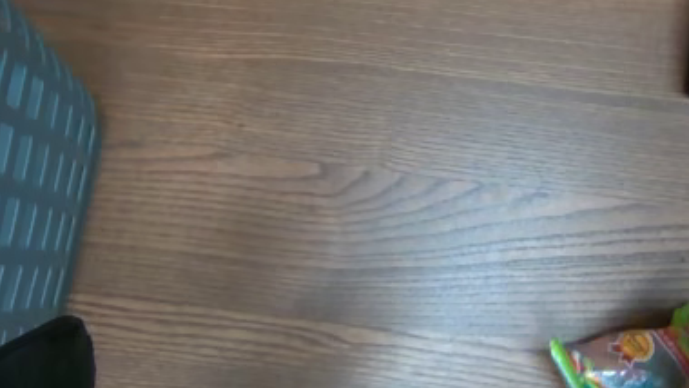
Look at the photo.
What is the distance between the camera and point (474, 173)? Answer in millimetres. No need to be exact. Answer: 480 millimetres
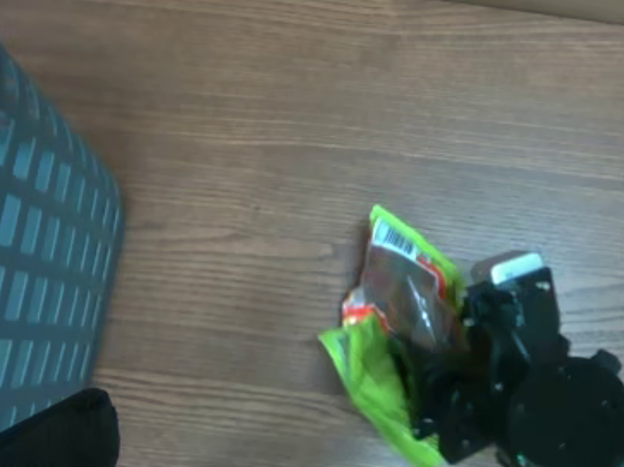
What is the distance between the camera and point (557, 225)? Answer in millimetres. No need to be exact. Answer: 467 millimetres
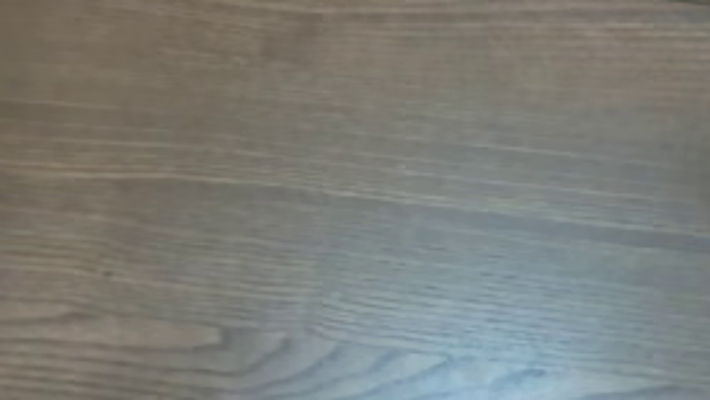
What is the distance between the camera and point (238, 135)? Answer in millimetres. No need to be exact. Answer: 519 millimetres
